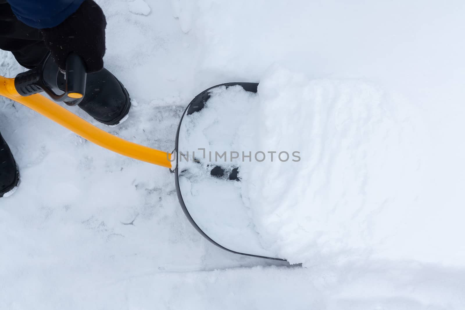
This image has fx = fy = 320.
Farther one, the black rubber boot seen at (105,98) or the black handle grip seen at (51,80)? The black rubber boot.
